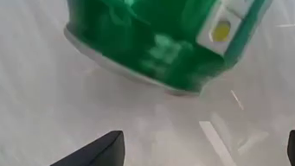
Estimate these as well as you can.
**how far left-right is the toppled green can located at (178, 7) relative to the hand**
Left: 1.2 centimetres.

